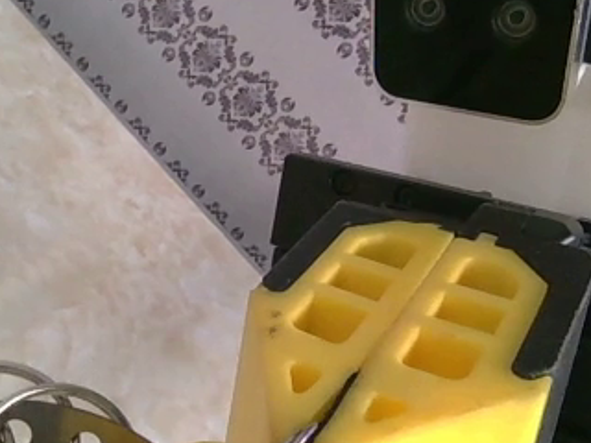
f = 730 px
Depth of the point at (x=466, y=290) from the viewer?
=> ~12.6 centimeters
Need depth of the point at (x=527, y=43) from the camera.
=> ~14.3 centimeters
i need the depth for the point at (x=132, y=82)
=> ~73.8 centimeters
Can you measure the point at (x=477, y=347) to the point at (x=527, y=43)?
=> ~6.4 centimeters
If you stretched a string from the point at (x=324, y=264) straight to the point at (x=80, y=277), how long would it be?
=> ~38.0 centimeters
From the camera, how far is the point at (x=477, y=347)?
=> ~11.3 centimeters
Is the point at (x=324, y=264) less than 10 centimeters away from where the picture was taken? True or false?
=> false
